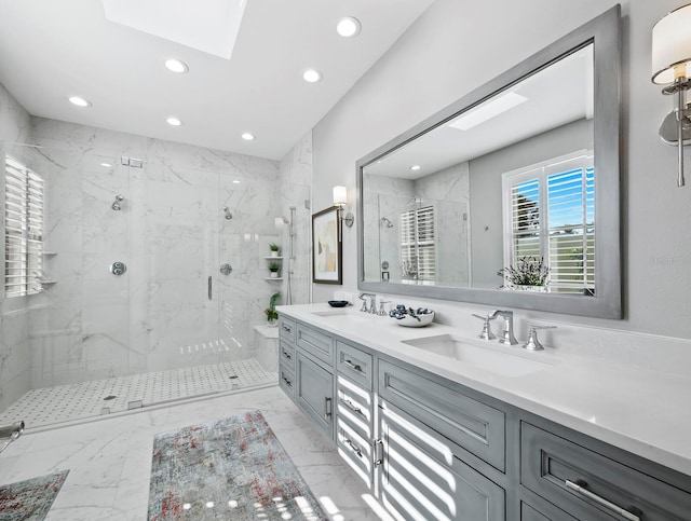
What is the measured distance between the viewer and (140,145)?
3654mm

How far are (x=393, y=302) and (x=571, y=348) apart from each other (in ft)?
3.75

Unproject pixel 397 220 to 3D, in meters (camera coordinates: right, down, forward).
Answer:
(0.36, -0.27, 2.19)

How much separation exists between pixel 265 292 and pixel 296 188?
132cm

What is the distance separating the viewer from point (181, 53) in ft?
7.46

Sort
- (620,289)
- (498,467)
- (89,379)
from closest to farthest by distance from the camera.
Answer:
(498,467)
(620,289)
(89,379)

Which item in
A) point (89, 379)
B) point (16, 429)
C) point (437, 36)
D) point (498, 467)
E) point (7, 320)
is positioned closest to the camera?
point (498, 467)

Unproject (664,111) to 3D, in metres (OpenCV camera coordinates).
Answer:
(0.95, -0.44, 0.96)

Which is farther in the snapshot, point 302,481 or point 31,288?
point 31,288

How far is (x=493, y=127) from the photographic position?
152cm

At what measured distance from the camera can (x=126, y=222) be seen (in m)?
3.32

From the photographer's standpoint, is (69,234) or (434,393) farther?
(69,234)

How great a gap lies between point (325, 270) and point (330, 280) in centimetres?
16

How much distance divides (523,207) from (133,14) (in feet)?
8.36

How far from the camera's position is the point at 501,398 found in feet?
2.80

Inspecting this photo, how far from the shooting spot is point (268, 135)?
3.65 meters

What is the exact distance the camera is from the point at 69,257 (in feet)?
9.96

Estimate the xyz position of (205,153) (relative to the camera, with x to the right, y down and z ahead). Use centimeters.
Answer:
(-175, -133, 402)

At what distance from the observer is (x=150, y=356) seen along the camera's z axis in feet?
11.1

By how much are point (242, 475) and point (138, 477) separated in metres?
0.60

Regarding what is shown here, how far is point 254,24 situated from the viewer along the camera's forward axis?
201 cm

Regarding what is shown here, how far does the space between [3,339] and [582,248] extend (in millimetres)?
3873

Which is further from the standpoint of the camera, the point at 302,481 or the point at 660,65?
the point at 302,481
